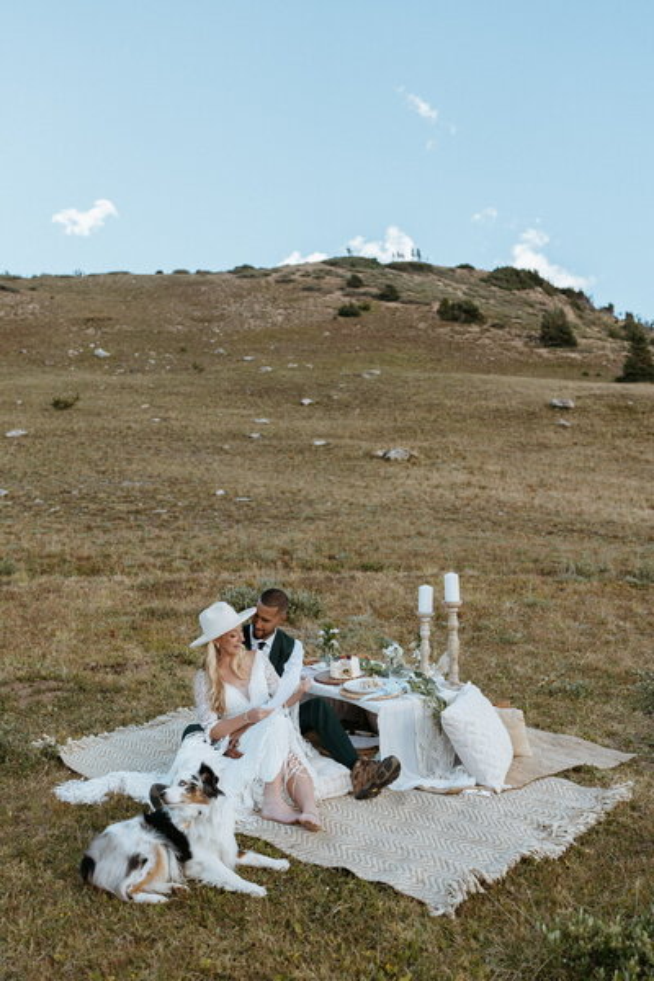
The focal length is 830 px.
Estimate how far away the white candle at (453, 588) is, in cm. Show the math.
Edges: (451, 572), (452, 605)
True size ≈ 28.2 cm
Size in the image = √((452 - 451)² + (605 - 572)²) = 33 px
Distance = focal length × true size / size in the image = 830 × 28.2 / 33 = 709.3 cm
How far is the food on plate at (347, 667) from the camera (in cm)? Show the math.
Edges: (328, 668), (360, 668)
True size ≈ 27.8 cm
Size in the image = 360 - 328 = 32 px
Distance = focal length × true size / size in the image = 830 × 27.8 / 32 = 721.1 cm
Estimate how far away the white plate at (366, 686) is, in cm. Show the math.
Edges: (342, 690), (385, 680)
True size ≈ 36.2 cm
Size in the image = √((385 - 342)² + (690 - 680)²) = 44 px
Distance = focal length × true size / size in the image = 830 × 36.2 / 44 = 682.9 cm
